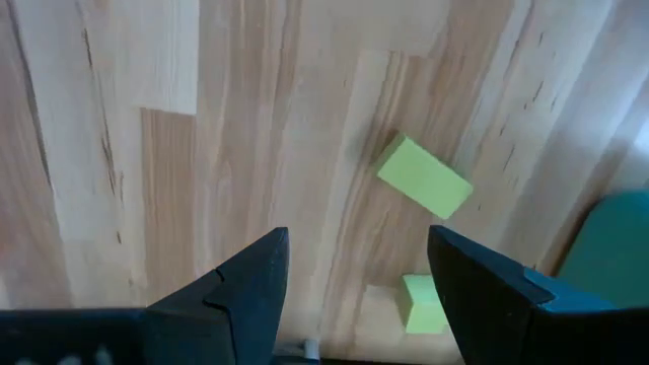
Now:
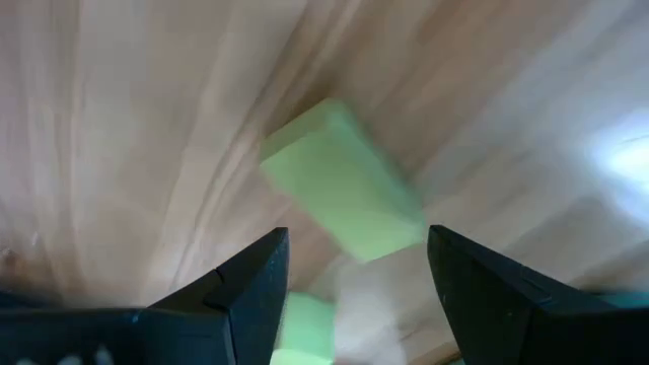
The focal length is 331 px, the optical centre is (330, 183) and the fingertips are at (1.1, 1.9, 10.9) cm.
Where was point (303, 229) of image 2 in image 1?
[405, 208]
